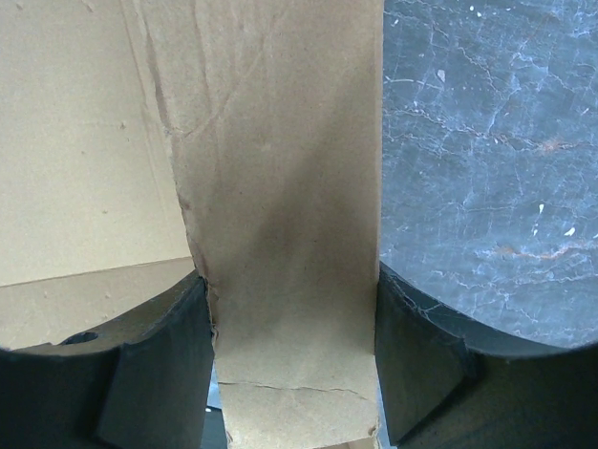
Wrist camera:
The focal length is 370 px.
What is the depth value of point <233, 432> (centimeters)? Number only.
14.1
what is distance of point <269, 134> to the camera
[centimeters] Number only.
10.3
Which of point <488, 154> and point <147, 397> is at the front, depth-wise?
point <147, 397>
